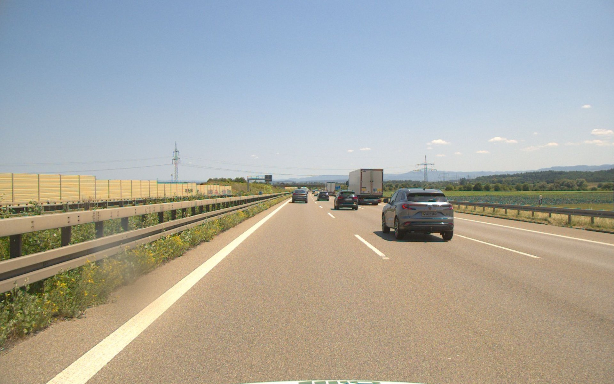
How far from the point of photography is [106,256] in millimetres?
7701

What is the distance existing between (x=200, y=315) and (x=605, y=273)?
801 cm

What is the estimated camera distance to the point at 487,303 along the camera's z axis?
735cm

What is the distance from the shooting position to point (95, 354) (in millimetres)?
4824

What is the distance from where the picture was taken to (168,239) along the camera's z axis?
11.1 meters

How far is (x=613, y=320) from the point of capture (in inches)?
249

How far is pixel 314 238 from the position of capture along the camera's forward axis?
1695cm

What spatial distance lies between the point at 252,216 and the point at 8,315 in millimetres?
24306

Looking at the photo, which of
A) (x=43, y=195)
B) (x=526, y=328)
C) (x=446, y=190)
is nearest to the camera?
(x=526, y=328)

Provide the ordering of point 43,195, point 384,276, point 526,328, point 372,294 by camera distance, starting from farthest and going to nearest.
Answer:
point 43,195
point 384,276
point 372,294
point 526,328

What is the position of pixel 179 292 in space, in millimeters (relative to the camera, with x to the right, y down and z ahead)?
(-2004, 1490, 7816)

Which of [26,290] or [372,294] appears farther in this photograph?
[372,294]

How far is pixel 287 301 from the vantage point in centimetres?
724

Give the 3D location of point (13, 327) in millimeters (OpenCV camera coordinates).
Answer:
(-2759, 1223, 4771)

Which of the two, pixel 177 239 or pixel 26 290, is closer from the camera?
pixel 26 290

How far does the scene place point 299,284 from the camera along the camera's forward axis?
8.50 m

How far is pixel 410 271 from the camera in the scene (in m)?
10.0

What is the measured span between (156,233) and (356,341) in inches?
277

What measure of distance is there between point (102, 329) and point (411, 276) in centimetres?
565

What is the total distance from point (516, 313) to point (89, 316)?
5.36 meters

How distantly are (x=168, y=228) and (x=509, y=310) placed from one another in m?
8.13

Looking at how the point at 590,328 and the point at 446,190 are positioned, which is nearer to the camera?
the point at 590,328

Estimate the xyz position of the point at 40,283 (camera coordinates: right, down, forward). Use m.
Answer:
(-3.16, 1.05, 6.01)
